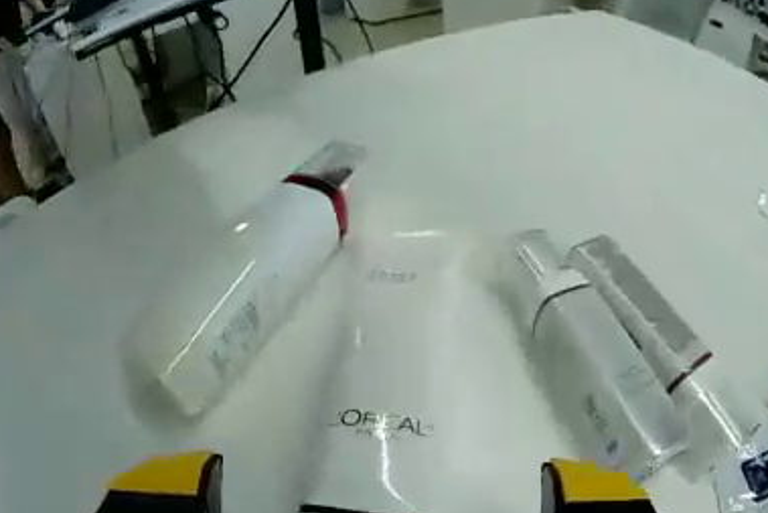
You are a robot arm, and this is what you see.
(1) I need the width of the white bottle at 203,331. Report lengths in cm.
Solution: 4.3 cm
